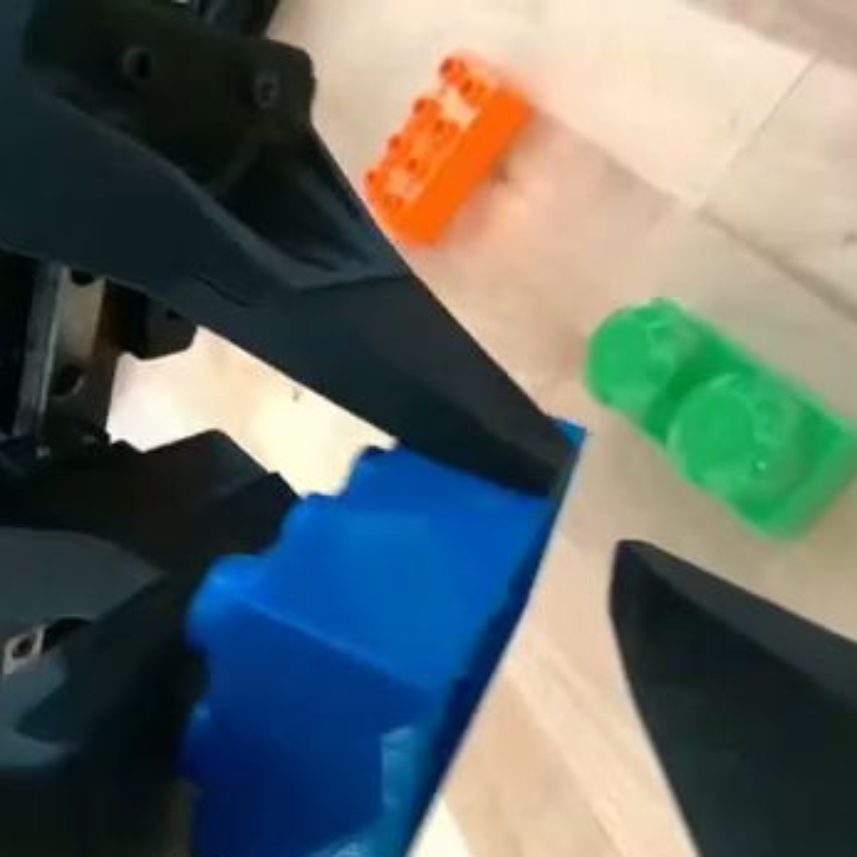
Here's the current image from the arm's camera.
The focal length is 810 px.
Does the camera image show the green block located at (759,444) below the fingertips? No.
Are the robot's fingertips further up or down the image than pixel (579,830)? In the image, the robot's fingertips appear further up.
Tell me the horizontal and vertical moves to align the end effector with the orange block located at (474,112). The end effector points straight at the orange block located at (474,112) after shifting 3.0 centimetres right and 7.2 centimetres up.
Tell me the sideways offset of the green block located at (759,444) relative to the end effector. With respect to the gripper tips, the lateral displacement of the green block located at (759,444) is 7.4 centimetres right.
